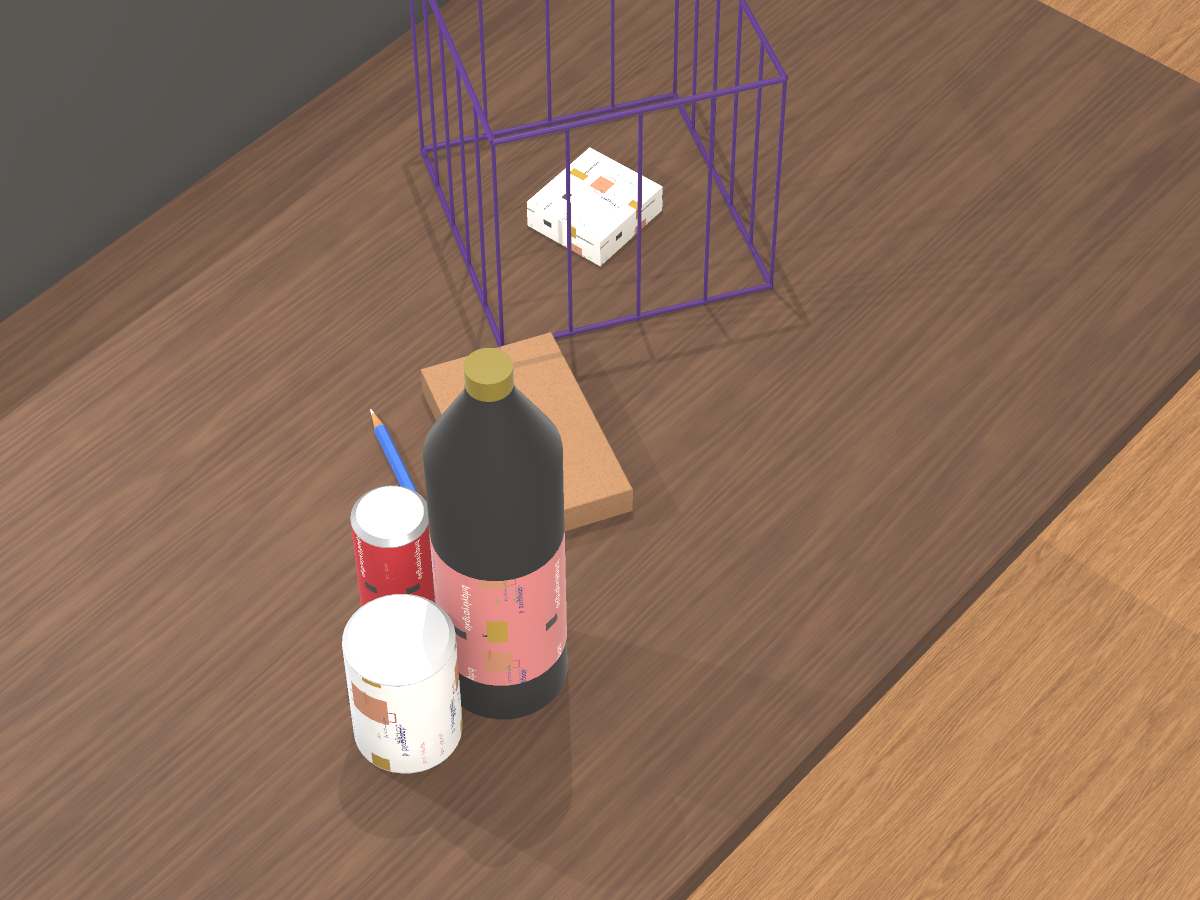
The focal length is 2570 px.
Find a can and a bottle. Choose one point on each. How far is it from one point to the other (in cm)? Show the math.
Can: pixel (403, 682), depth: about 165.2 cm
Bottle: pixel (499, 540), depth: about 161.3 cm
Gap in the image plane: about 11.2 cm
Depth gap = 165.2 - 161.3 = 3.9 cm
Straight-line distance = sqrt(gap in the image plane^2 + depth gap^2) = sqrt(11.2^2 + 3.9^2) = 11.9 cm
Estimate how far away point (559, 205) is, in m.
2.051
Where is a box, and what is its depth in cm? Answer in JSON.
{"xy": [594, 206], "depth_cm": 205.0}
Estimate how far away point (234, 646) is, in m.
1.804
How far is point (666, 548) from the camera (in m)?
1.860
